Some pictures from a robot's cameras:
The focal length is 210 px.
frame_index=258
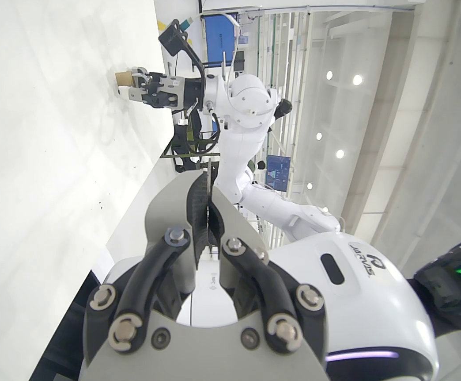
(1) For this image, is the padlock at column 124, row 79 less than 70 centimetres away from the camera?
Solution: yes
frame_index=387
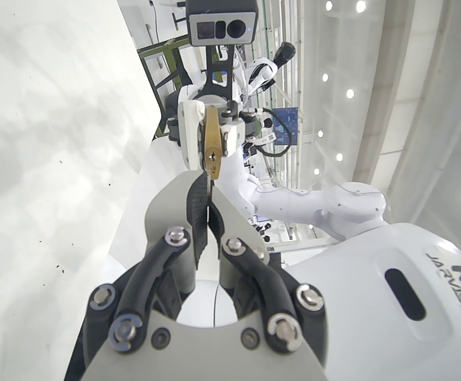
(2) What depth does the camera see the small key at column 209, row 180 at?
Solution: I'd estimate 13 centimetres.
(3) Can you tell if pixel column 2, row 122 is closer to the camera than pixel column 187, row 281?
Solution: no
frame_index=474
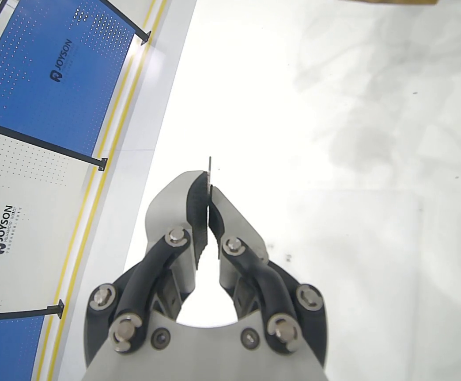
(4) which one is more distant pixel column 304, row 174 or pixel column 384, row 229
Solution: It would be pixel column 304, row 174.
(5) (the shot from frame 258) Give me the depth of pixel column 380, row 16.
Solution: Looks like 352 centimetres.
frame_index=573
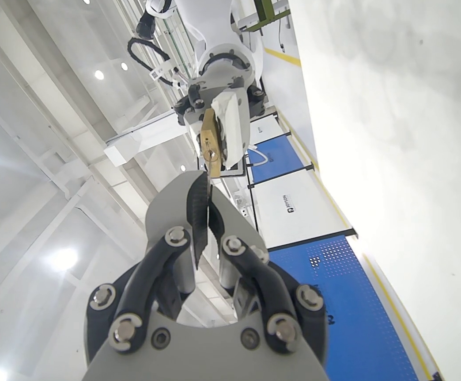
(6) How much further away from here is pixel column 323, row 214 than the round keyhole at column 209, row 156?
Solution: by 261 centimetres
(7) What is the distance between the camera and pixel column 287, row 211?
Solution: Estimated at 299 centimetres.
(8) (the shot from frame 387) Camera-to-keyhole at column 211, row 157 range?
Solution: The depth is 15 centimetres.
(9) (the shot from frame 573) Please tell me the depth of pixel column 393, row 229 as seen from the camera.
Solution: About 38 centimetres from the camera.
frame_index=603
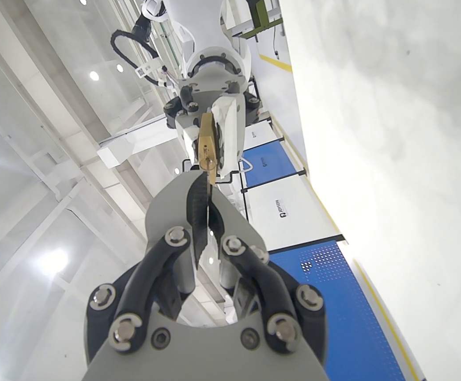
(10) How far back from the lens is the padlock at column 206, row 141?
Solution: 14 centimetres from the camera.
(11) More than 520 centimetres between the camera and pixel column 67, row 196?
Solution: no
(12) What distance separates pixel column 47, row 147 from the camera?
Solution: I'd estimate 282 centimetres.
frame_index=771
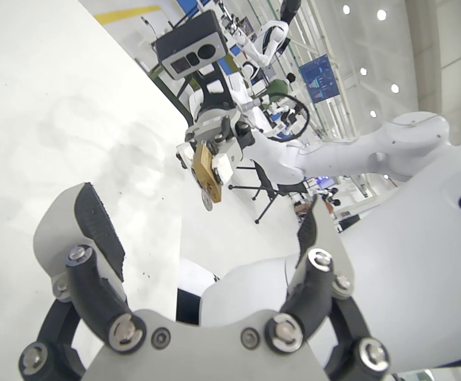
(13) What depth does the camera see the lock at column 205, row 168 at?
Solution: Maybe 17 centimetres.
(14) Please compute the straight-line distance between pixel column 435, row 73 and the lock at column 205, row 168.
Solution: roughly 569 centimetres
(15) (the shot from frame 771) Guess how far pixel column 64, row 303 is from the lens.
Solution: 7 centimetres, roughly.
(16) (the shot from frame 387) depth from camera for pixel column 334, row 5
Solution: It's roughly 404 centimetres from the lens.
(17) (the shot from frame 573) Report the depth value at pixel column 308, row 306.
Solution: Roughly 7 centimetres.
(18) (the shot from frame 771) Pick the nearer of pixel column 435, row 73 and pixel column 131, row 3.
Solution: It's pixel column 131, row 3.
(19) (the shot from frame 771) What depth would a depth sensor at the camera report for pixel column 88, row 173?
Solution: Depth: 28 centimetres.
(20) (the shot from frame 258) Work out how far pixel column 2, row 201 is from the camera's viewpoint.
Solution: 17 centimetres.
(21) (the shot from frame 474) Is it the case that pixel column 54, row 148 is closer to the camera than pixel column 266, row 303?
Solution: no
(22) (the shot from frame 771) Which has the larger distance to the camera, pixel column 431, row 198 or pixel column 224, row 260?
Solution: Pixel column 224, row 260, by depth.
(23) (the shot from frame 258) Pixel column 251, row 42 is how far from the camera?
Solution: 521 centimetres.
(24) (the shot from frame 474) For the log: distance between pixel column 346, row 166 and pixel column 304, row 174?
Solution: It's about 5 centimetres.
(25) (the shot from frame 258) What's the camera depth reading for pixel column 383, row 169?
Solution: Close to 407 centimetres.
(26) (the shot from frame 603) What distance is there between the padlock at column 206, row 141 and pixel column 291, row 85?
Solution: roughly 324 centimetres
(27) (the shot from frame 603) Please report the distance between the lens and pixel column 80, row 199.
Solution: 303 centimetres.
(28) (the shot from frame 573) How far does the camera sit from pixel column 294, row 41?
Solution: Roughly 252 centimetres.
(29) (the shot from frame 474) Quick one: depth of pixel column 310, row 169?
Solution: I'd say 28 centimetres.
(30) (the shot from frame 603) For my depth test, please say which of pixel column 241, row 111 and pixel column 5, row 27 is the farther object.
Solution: It would be pixel column 5, row 27.
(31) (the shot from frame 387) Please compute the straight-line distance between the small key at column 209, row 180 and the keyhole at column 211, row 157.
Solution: Roughly 3 centimetres.
